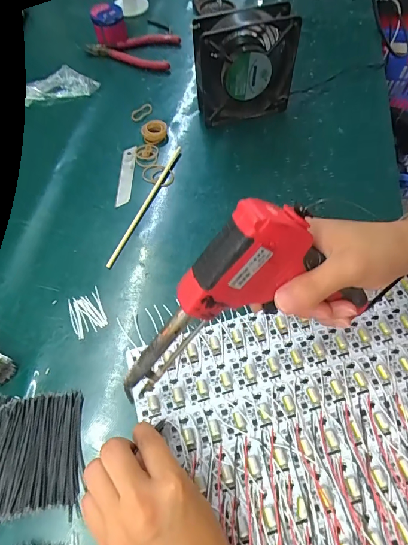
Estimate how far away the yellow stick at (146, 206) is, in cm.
41.8
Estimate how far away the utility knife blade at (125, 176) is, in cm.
44.1
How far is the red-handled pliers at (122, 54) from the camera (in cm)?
55.8
